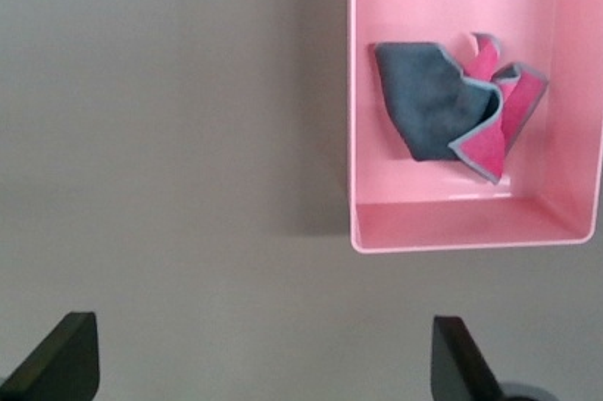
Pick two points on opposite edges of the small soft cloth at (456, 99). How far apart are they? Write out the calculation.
Real size ≈ 17.5 cm
Edge pixels: (377, 59), (520, 131)
Size in the image = sqrt((520 - 377)^2 + (131 - 59)^2) = 160 px
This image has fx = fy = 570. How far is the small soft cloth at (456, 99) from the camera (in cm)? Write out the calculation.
Distance from the camera = focal length * real size / size in the image = 570 * 17.5 / 160 = 62.3 cm
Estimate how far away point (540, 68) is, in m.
0.617
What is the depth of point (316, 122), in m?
0.617
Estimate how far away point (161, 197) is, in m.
0.625
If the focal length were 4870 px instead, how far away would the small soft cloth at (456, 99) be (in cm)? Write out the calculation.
Distance from the camera = focal length * real size / size in the image = 4870 * 17.5 / 160 = 532.7 cm
